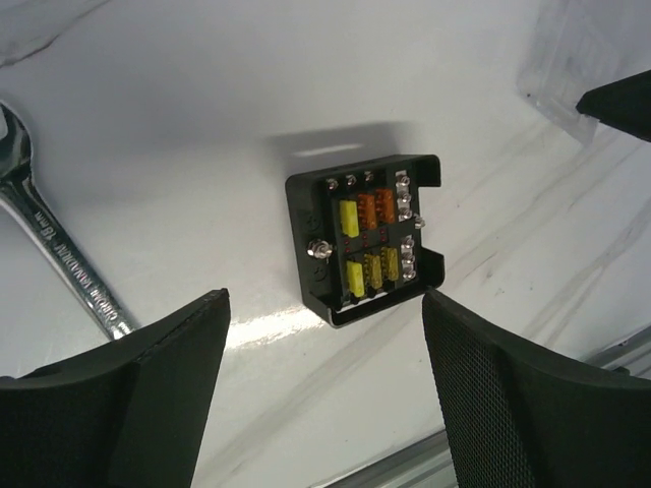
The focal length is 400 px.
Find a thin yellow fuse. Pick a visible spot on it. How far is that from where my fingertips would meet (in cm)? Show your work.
Where the fingertips would meet: at (309, 293), depth ≈ 15.0 cm
Thin yellow fuse: at (347, 207), depth ≈ 21.1 cm
Forward = object depth − fingertip depth = 21.1 − 15.0 = 6.1 cm
Right of the fingertips ≈ 1.7 cm
Down from the fingertips ≈ -3.8 cm
Straight-line distance = √(forward² + right² + down²) = √(6.1² + 1.7² + (-3.8)²) = 7.4 cm
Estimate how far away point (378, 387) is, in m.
0.295
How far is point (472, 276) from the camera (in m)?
0.322
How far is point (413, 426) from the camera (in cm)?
32.5
